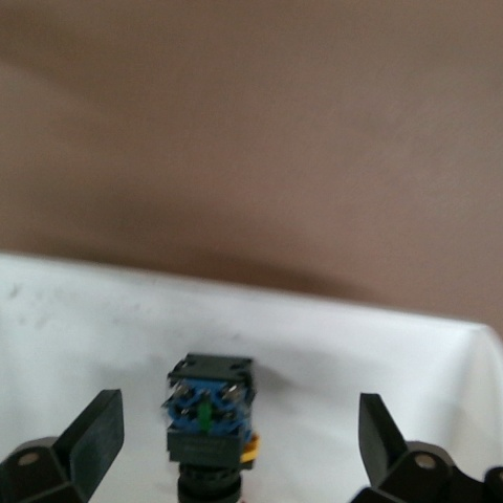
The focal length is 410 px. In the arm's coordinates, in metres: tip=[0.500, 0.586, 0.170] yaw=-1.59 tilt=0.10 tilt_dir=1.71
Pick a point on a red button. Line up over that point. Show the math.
Red button: pixel (211, 409)
Going straight down, the gripper lands at: (252, 374)
Offset right in the picture ≈ -0.017 m
Offset up in the picture ≈ -0.010 m
Picture right, in the arm's axes = (cos(yaw), sin(yaw)) = (cos(-1.59), sin(-1.59)) = (-0.019, -1.000)
Picture up, in the arm's axes = (-sin(yaw), cos(yaw)) = (1.000, -0.019)
Move = offset right × picture right + offset up × picture up = -0.017 × (-0.019, -1.000) + (-0.010) × (1.000, -0.019) = (-0.010, 0.017) m
New position = tip + move = (0.500, 0.586) + (-0.010, 0.017) = (0.490, 0.603) m
Distance to move = √((-0.010)² + 0.017²) = 0.01972 m
Lined up before moving (within 0.02 m)? 0.01972 < 0.02, so yes
